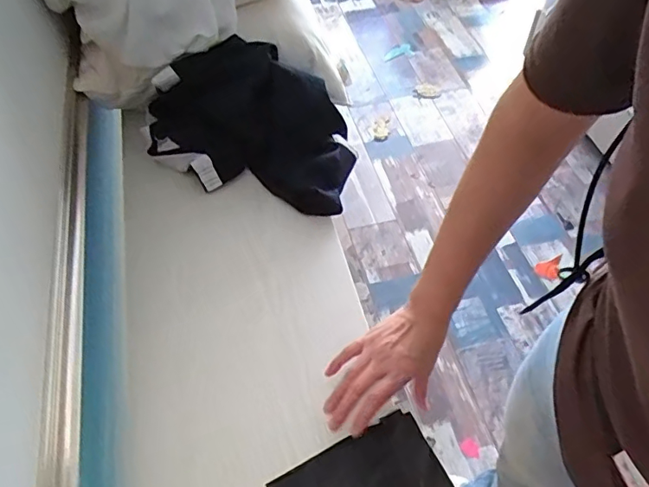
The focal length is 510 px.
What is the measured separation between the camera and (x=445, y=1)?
7.496ft

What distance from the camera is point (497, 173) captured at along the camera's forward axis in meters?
0.47

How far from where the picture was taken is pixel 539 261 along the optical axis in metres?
1.49

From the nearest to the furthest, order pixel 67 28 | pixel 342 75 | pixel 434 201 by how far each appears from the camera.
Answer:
pixel 67 28, pixel 342 75, pixel 434 201

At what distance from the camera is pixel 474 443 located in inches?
47.66

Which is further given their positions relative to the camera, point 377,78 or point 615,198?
point 377,78

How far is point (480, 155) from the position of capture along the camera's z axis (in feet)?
1.52

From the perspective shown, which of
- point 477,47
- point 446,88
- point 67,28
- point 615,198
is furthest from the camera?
point 477,47

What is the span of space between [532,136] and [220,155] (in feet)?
1.40

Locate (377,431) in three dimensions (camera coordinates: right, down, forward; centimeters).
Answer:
(5.7, 20.2, 54.0)

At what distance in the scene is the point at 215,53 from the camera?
70.5cm

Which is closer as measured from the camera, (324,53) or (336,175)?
(336,175)

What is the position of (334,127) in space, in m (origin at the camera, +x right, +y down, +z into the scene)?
(0.015, -0.178, 0.782)

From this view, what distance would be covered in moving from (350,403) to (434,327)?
118mm

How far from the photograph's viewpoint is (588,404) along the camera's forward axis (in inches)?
15.61

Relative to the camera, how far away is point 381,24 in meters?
2.32

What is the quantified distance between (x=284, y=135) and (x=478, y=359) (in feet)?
2.89

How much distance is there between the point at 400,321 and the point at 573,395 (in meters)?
0.19

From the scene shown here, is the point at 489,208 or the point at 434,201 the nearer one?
the point at 489,208

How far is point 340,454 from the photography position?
20.87 inches

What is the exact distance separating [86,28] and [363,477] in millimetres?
641

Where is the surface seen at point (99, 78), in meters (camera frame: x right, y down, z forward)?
(-0.308, -0.227, 0.700)

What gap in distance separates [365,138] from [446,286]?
1384 mm
